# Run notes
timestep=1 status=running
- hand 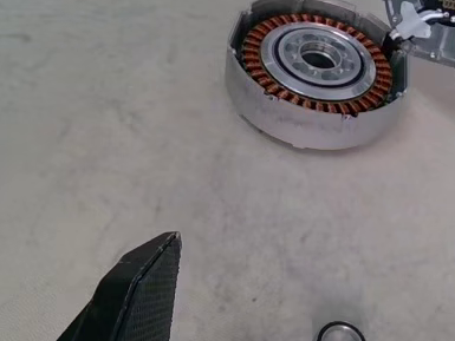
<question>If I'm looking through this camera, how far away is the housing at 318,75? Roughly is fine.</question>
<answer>216 millimetres.</answer>
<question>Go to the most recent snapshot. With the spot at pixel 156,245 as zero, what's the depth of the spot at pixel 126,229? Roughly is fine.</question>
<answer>86 millimetres.</answer>
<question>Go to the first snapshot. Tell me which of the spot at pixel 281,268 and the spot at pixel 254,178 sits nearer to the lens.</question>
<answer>The spot at pixel 281,268.</answer>
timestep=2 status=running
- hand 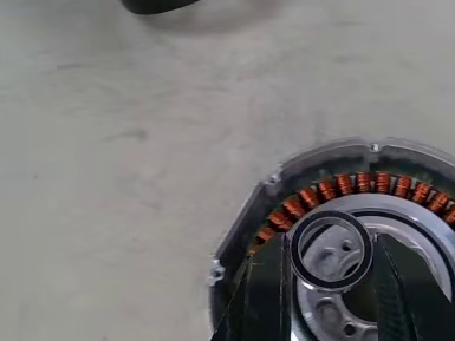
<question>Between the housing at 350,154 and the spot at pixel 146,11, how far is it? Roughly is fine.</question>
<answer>128 millimetres.</answer>
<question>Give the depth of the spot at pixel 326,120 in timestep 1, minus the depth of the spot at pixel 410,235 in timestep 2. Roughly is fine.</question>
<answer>80 millimetres.</answer>
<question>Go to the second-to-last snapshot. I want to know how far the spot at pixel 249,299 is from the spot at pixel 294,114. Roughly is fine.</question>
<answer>81 millimetres.</answer>
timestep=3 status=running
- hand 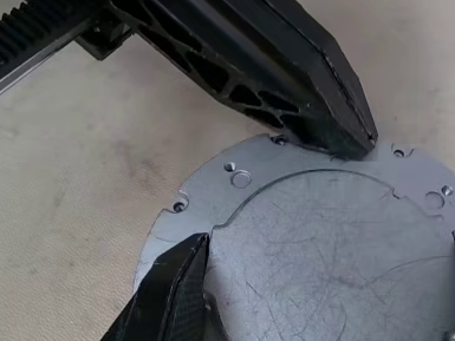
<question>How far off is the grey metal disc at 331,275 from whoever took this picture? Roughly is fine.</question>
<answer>100 millimetres.</answer>
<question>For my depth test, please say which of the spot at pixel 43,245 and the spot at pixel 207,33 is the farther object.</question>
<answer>The spot at pixel 43,245.</answer>
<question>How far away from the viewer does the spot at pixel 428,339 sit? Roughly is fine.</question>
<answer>91 millimetres.</answer>
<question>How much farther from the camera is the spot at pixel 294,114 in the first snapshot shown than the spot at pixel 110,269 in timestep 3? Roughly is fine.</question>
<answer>60 millimetres.</answer>
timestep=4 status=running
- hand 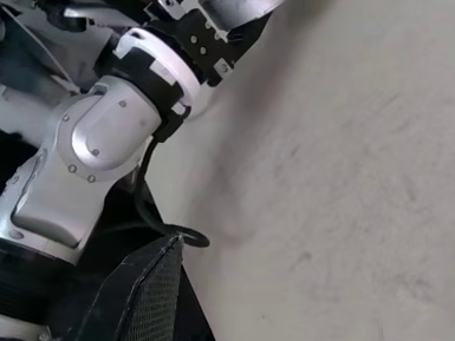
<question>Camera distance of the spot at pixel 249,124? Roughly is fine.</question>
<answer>347 millimetres.</answer>
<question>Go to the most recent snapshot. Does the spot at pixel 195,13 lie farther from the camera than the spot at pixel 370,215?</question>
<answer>Yep.</answer>
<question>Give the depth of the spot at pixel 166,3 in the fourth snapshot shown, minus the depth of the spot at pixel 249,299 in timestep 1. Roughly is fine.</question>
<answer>146 millimetres.</answer>
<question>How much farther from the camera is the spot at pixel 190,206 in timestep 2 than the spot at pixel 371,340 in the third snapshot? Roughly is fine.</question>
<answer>81 millimetres.</answer>
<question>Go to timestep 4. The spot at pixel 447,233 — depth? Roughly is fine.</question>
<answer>192 millimetres.</answer>
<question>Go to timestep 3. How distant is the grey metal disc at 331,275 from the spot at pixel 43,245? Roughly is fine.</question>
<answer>89 millimetres.</answer>
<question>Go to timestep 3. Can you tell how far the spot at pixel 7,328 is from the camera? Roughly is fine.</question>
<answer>133 millimetres.</answer>
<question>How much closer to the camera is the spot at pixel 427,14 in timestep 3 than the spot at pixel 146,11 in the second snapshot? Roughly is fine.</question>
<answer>32 millimetres.</answer>
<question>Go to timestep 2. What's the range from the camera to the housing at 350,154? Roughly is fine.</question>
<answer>141 millimetres.</answer>
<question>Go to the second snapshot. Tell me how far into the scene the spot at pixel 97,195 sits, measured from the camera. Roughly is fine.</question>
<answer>185 millimetres.</answer>
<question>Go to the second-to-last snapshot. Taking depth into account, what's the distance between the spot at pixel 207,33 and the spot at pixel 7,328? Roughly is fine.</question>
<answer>97 millimetres.</answer>
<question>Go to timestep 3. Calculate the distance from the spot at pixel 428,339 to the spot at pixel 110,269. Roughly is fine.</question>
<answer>90 millimetres.</answer>
